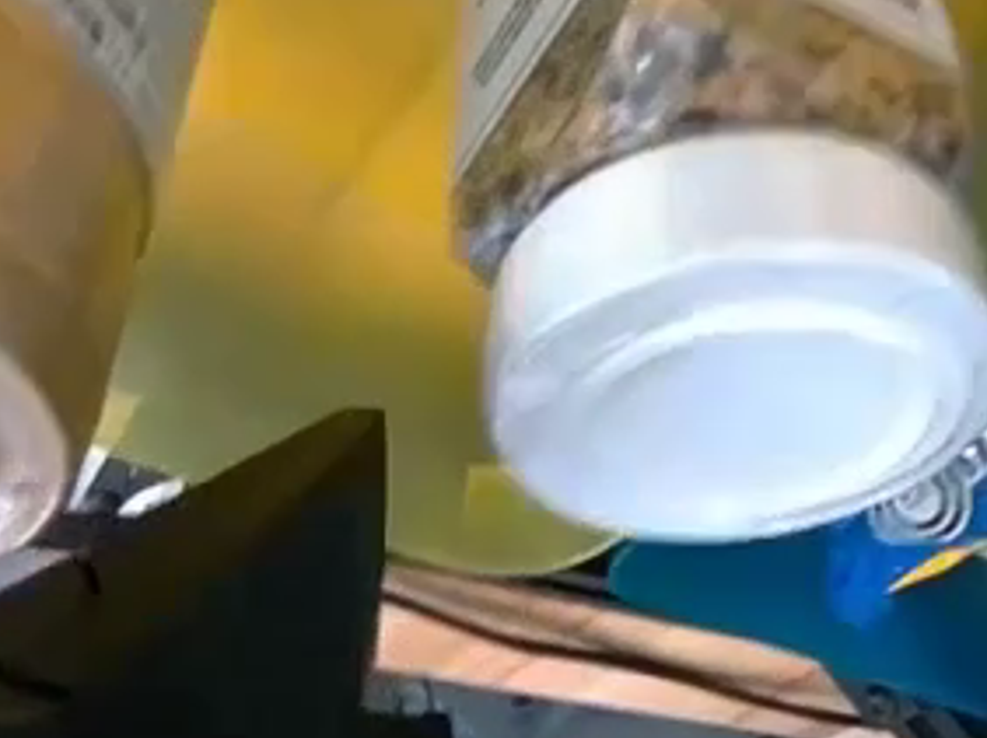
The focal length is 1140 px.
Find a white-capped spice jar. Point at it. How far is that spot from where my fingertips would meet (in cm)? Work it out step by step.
Where the fingertips would meet: at (752, 454), depth ≈ 11.0 cm
White-capped spice jar: at (708, 141), depth ≈ 9.9 cm
Ahead = object depth - fingertip depth = 9.9 - 11.0 = -1.1 cm
Right of the fingertips ≈ -0.5 cm
Down from the fingertips ≈ -2.9 cm
Distance = √(ahead² + right² + down²) = √((-1.1)² + (-0.5)² + (-2.9)²) = 3.1 cm
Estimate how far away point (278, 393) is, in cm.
22.5
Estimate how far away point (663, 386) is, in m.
0.10
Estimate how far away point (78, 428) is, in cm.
8.9
